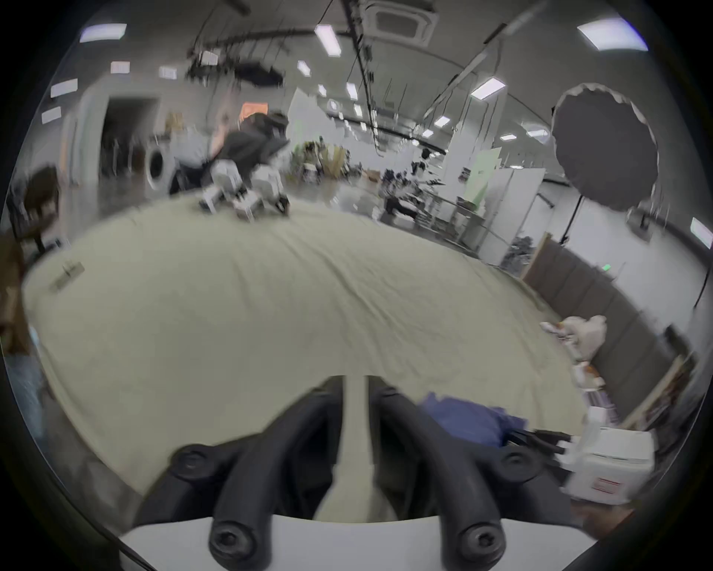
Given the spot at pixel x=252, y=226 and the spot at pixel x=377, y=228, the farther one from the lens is the spot at pixel x=377, y=228.
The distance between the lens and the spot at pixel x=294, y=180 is 482.4 centimeters.
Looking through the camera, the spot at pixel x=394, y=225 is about 340.5 centimeters away.
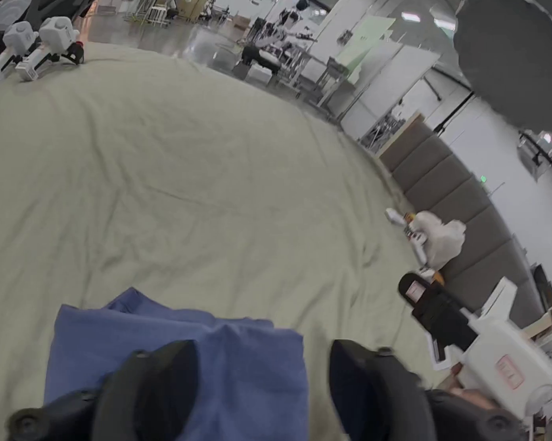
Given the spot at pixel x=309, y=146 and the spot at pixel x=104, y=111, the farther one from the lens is the spot at pixel x=309, y=146.
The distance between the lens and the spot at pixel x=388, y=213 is 70.5 centimeters.
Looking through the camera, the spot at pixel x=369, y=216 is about 62.0 centimeters away.
